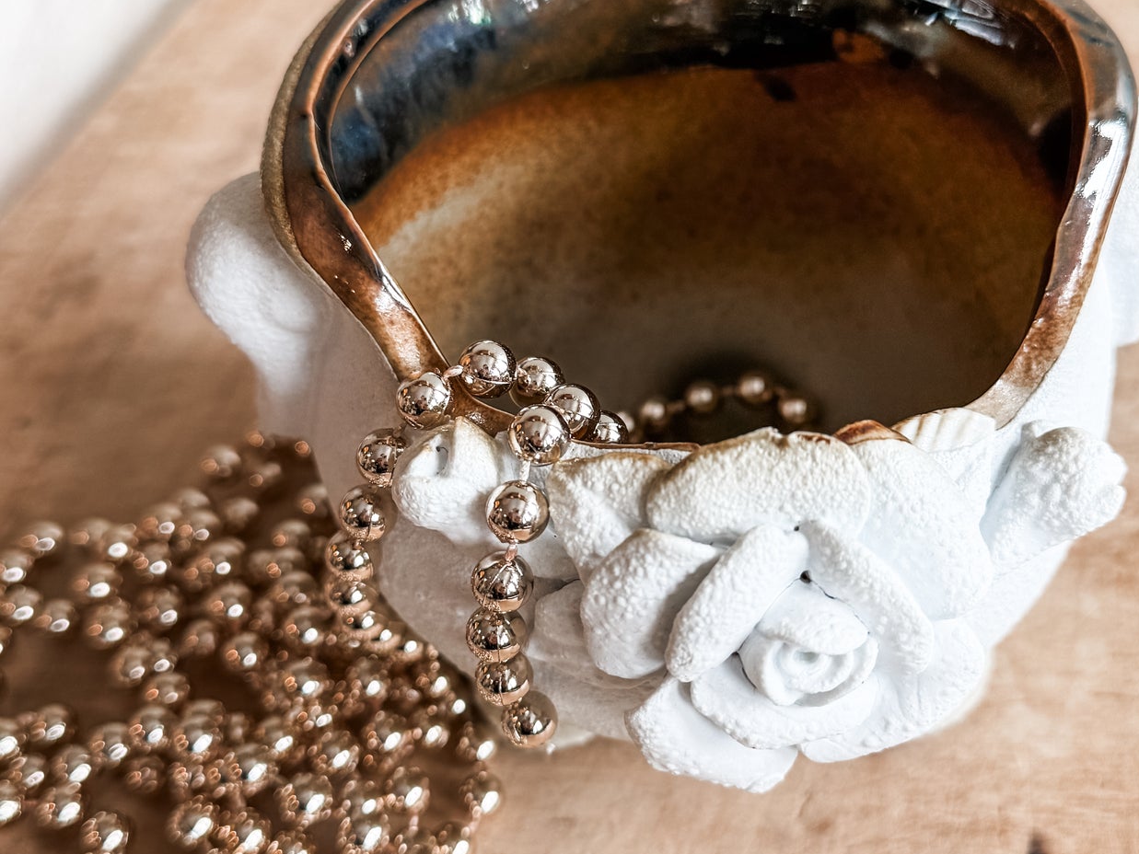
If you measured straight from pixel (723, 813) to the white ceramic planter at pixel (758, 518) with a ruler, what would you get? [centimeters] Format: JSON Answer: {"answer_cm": 8.5}
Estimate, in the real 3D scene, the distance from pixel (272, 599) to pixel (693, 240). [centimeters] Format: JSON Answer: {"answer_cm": 8.7}
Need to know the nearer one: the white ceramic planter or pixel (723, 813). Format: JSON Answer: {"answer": "white ceramic planter"}
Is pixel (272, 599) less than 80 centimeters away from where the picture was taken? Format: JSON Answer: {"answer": true}
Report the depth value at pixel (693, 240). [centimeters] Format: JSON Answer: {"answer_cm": 34.8}
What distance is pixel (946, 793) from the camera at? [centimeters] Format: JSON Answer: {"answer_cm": 31.2}
